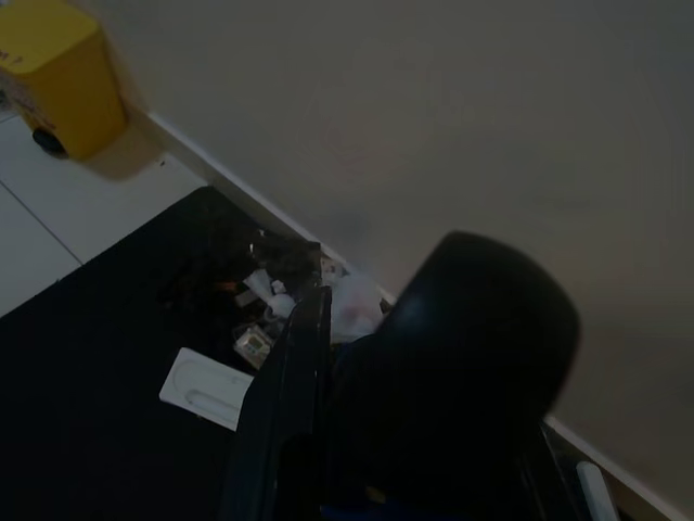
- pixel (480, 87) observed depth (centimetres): 39.7
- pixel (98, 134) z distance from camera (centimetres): 95.4
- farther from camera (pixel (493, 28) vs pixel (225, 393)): pixel (225, 393)
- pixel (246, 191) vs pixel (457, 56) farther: pixel (246, 191)
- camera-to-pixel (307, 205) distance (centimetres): 74.6
